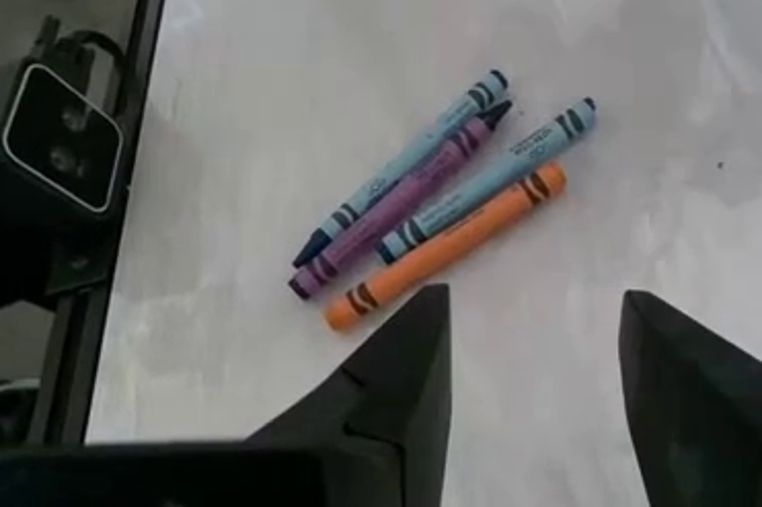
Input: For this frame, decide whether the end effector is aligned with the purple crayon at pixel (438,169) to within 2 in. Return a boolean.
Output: True
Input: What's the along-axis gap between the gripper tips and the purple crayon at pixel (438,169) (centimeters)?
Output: 11.0 cm
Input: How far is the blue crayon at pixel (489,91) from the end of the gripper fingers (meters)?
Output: 0.129 m
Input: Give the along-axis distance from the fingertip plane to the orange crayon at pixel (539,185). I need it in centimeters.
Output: 9.5 cm
